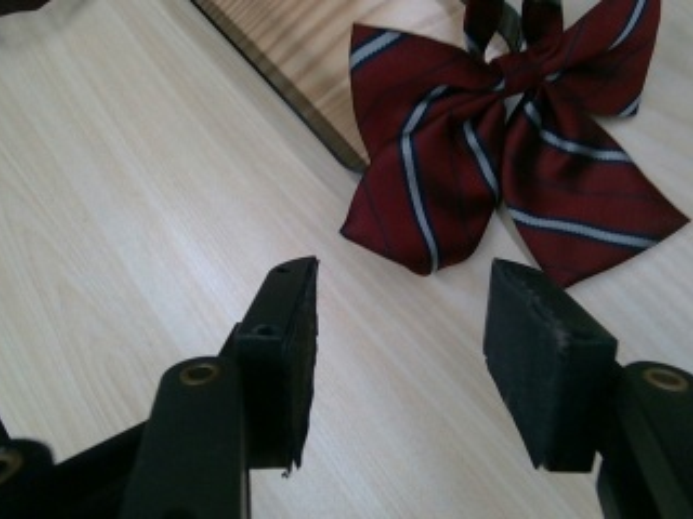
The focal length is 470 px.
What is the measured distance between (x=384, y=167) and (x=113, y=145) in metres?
0.169

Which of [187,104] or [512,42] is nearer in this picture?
[512,42]

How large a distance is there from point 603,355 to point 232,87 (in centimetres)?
23.9

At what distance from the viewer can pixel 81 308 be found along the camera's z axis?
25.8cm

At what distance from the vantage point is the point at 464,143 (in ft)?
0.649

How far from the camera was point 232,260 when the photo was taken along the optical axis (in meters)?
0.242

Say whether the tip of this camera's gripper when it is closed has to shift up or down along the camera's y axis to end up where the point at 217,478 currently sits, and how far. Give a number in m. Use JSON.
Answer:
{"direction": "down", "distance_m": 0.017}

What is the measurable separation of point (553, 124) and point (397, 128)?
68 millimetres

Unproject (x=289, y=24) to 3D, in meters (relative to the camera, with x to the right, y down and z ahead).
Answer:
(-0.030, -0.123, 0.245)

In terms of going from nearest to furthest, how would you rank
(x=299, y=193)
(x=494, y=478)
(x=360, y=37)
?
(x=360, y=37) < (x=494, y=478) < (x=299, y=193)

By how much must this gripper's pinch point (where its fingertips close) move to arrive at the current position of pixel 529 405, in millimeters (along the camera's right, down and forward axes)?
(20, 19, -32)

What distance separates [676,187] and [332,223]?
15.5 cm

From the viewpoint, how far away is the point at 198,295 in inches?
9.60

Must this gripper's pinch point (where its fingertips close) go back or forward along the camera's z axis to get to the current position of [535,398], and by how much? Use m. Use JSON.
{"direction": "back", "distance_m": 0.035}

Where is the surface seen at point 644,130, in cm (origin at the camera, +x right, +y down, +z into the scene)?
(13.4, -5.8, 20.7)

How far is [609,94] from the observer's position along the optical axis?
0.197 meters

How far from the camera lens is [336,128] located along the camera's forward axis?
0.231 meters

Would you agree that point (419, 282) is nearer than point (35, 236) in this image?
Yes

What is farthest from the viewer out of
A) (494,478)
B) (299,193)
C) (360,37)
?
(299,193)

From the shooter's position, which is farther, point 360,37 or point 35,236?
point 35,236

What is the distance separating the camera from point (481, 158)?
0.655 feet

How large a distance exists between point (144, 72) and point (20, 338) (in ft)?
0.541

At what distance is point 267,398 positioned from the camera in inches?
2.91

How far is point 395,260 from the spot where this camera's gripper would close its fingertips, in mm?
84

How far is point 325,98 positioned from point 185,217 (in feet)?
0.317

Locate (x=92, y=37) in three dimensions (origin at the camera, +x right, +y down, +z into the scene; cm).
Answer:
(-15.2, -13.3, 28.3)

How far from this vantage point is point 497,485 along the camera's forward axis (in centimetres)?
20.0
